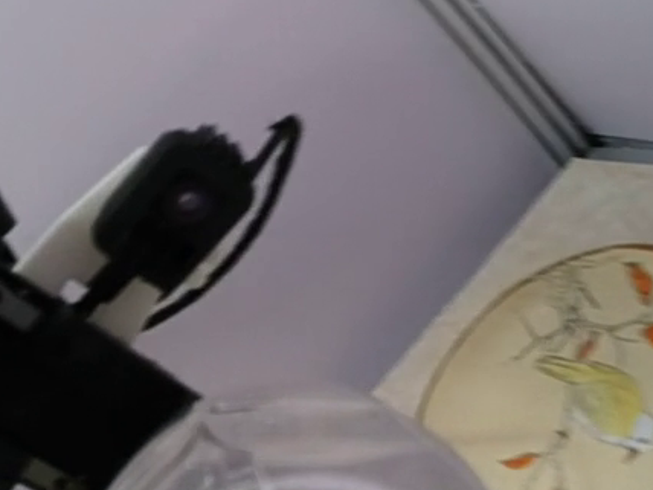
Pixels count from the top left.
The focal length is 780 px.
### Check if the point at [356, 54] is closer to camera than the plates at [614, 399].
No.

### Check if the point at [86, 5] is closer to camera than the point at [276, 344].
Yes.

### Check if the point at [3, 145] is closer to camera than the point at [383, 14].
Yes.

